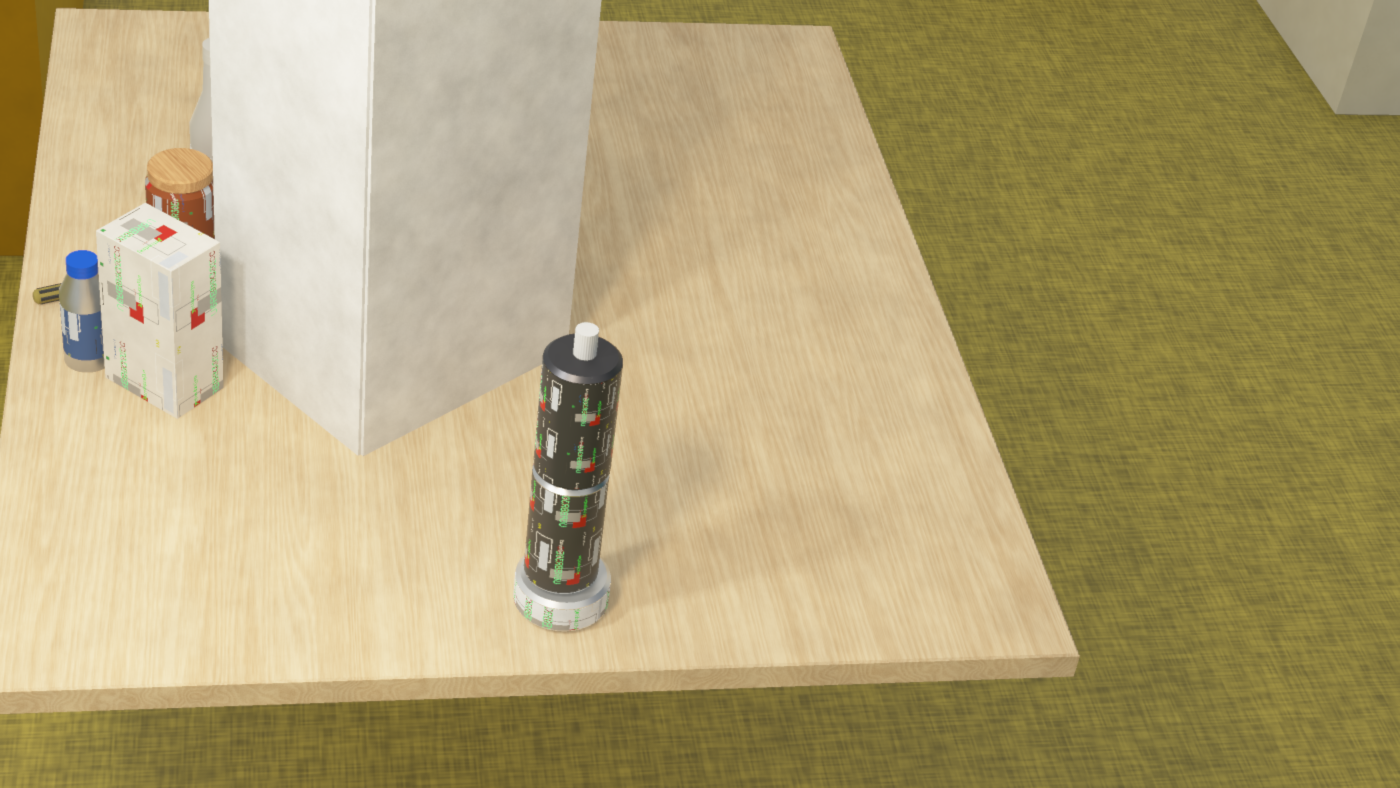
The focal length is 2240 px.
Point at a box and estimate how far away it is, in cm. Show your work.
Location: (161, 309)
Edges: (156, 209), (165, 411)
Apparent span = sqrt((165 - 156)**2 + (411 - 209)**2) = 202 px
Real span ~ 19.4 cm
Depth = focal length * real span / apparent span = 2240 * 19.4 / 202 = 215.1 cm
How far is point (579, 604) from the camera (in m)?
1.95
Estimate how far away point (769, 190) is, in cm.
256.1
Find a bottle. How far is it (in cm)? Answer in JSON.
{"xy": [82, 313], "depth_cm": 212.6}
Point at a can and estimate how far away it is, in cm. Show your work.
Location: (577, 414)
Edges: (538, 407), (616, 416)
Apparent span = sqrt((616 - 538)**2 + (416 - 407)**2) = 79 px
Real span ~ 6.4 cm
Depth = focal length * real span / apparent span = 2240 * 6.4 / 79 = 181.5 cm
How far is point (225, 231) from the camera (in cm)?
213.1
